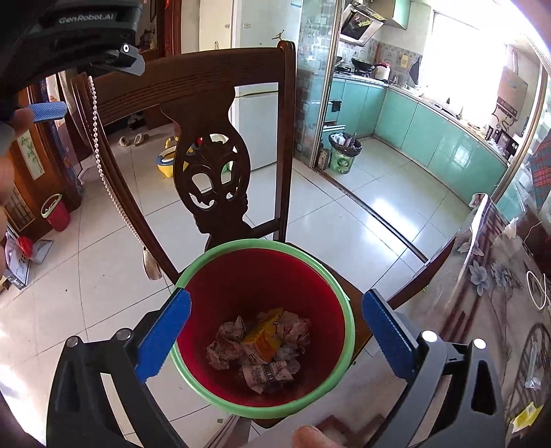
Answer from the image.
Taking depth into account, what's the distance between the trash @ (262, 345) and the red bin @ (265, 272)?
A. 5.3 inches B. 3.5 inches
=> A
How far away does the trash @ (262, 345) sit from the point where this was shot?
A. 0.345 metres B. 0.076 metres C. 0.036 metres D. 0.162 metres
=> A
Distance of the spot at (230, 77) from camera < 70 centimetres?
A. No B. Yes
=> B
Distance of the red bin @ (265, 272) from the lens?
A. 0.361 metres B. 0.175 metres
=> A
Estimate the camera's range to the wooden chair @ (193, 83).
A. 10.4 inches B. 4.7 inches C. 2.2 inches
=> A
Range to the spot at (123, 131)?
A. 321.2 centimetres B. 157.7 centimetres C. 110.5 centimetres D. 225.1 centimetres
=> D
